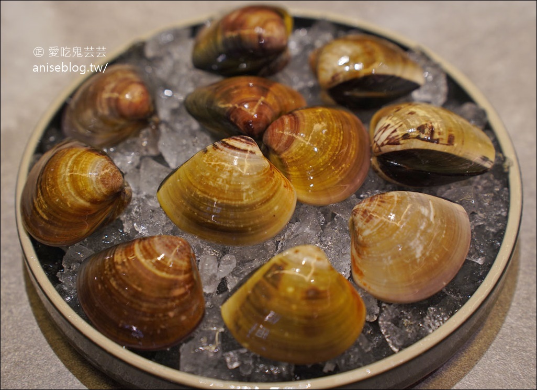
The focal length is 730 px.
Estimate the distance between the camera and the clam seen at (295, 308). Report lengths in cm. 29.0
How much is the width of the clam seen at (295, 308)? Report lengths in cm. 5.8
